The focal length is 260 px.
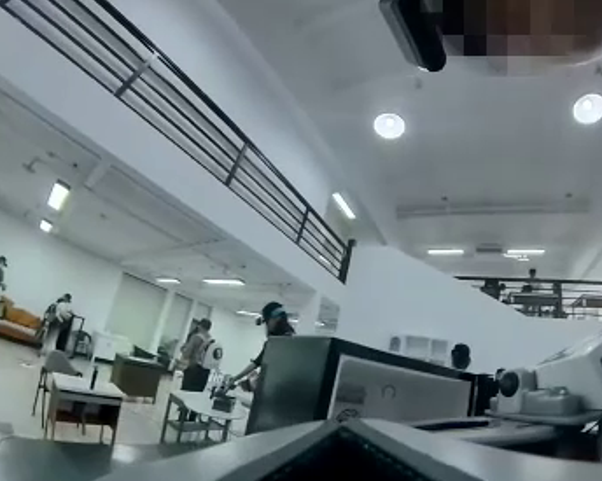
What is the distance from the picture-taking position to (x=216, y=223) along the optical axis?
3.013m

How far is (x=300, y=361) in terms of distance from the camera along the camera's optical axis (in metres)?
0.447

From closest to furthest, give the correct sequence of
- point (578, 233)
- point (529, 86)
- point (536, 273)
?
point (529, 86)
point (578, 233)
point (536, 273)

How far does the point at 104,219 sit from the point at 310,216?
3752 mm

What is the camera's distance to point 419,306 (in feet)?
13.992

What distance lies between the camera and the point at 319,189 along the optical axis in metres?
5.331

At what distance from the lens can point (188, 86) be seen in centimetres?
292.4

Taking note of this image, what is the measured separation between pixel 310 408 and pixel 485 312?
4.568 meters

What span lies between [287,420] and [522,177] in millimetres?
6732

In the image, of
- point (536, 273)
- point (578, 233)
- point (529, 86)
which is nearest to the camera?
point (529, 86)

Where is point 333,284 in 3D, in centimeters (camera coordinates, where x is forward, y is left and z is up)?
(508.5, -62.5, -85.0)

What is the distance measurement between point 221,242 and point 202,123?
167.0 cm

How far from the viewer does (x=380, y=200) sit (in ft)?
23.171

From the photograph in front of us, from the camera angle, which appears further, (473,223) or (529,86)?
(473,223)

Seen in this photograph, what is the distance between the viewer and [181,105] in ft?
9.484

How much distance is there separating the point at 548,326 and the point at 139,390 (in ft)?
23.753

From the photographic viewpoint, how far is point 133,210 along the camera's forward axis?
11.822 feet

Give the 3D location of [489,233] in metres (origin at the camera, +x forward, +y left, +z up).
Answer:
(6.504, -5.348, 0.385)

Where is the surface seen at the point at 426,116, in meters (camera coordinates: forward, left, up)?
(4.685, -2.332, 2.504)

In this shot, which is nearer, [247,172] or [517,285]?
[247,172]

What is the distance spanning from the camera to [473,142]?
15.313ft

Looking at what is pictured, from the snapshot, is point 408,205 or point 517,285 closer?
point 517,285

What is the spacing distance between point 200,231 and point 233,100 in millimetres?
1881
